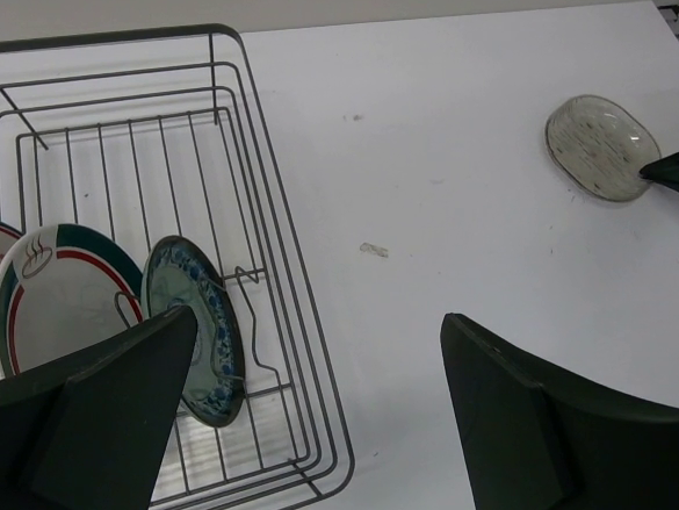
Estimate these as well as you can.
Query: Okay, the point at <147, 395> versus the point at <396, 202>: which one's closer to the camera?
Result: The point at <147, 395>
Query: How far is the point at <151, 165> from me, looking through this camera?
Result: 474 millimetres
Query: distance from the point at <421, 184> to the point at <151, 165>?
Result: 293 millimetres
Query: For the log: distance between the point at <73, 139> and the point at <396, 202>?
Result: 347 millimetres
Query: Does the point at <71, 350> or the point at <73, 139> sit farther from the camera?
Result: The point at <73, 139>
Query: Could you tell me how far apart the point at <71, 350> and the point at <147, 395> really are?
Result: 230 millimetres
